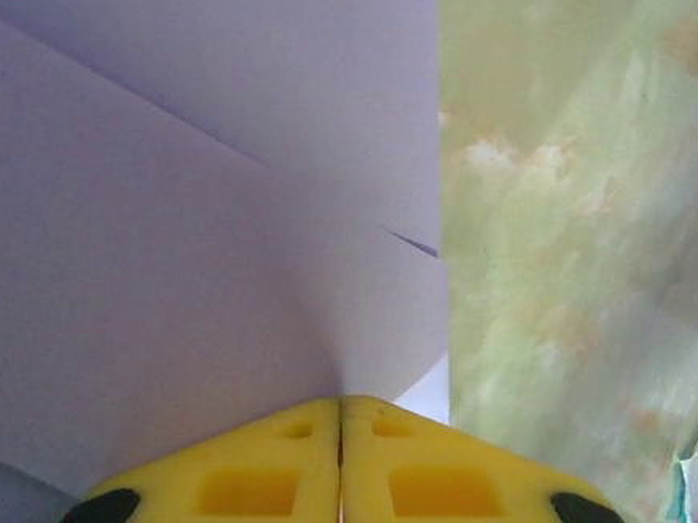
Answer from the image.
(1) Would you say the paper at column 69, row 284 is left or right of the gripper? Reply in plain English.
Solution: The paper at column 69, row 284 lies to the gripper's left.
